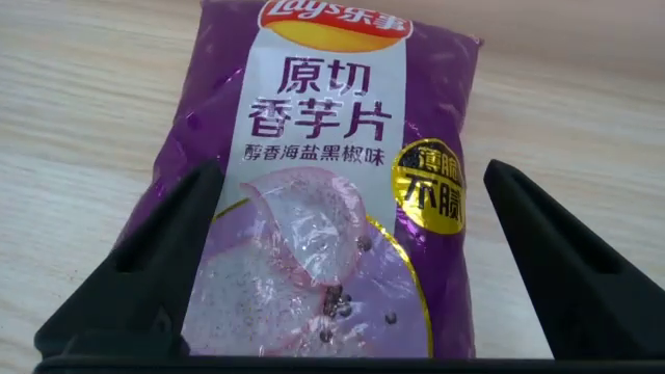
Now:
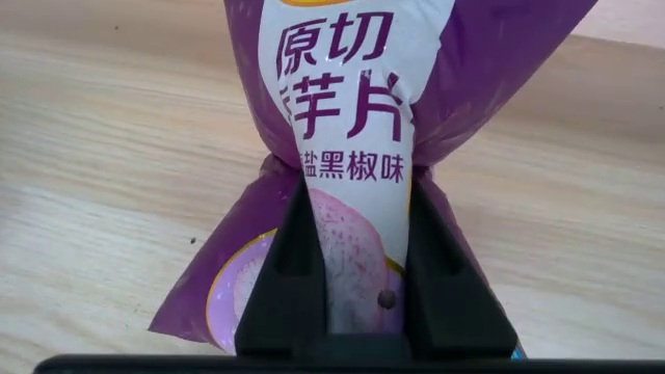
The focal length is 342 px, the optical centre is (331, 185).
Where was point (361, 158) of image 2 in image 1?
moved
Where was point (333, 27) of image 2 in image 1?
moved
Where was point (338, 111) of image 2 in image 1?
moved
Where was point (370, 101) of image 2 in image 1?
moved
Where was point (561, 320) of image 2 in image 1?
hidden
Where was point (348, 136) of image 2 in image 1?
moved
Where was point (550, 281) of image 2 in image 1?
hidden
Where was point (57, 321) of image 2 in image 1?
out of view
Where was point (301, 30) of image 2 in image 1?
moved
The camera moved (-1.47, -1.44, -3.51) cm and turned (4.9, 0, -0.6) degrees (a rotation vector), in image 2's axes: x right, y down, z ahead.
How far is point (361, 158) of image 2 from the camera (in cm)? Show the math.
Match in image 1: it moved, so can't triangulate
Depth by eye ~ 7.9 cm
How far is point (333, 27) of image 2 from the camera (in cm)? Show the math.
Match in image 1: it moved, so can't triangulate
Depth by eye ~ 8.4 cm
